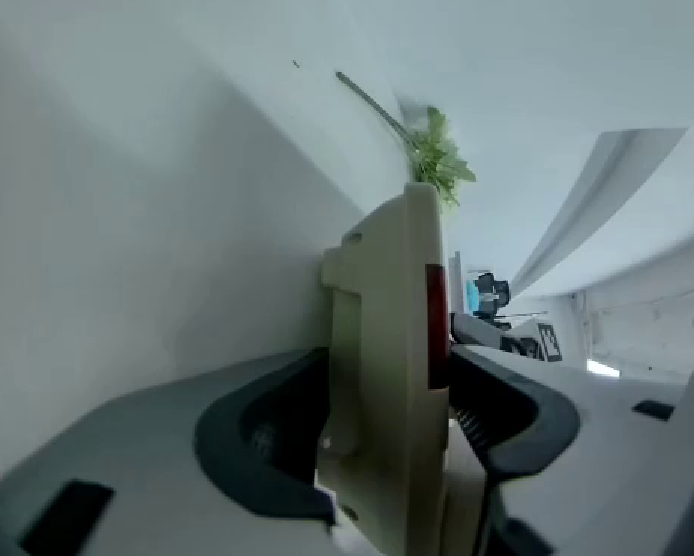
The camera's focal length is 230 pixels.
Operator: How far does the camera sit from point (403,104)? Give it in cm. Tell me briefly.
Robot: About 29.4 centimeters from the camera.
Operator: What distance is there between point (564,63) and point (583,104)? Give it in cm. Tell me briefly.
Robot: I get 10.3 centimeters.
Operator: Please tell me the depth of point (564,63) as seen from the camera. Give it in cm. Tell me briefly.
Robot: Somewhere near 14.0 centimeters.
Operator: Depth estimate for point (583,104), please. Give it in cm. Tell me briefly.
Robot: The camera is 18.3 centimeters from point (583,104).
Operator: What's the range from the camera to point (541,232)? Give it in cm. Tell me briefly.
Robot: 102.6 centimeters from the camera.
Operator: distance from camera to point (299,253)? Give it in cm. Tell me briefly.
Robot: The camera is 11.9 centimeters from point (299,253).
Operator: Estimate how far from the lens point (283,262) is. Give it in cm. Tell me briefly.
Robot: Approximately 10.9 centimeters.
